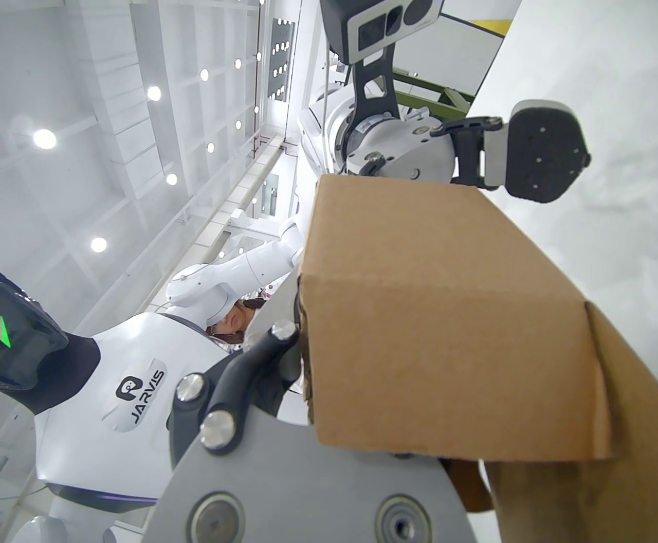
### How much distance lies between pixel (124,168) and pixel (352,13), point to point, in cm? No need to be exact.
They're about 538 centimetres apart.

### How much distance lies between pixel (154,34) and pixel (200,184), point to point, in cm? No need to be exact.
They're about 292 centimetres apart.

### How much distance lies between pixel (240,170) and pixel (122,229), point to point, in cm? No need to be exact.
They're about 354 centimetres apart.

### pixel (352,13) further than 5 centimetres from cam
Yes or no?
yes

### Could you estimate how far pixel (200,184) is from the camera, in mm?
Estimated at 5926 millimetres.

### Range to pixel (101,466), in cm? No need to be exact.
The camera is 28 centimetres from pixel (101,466).

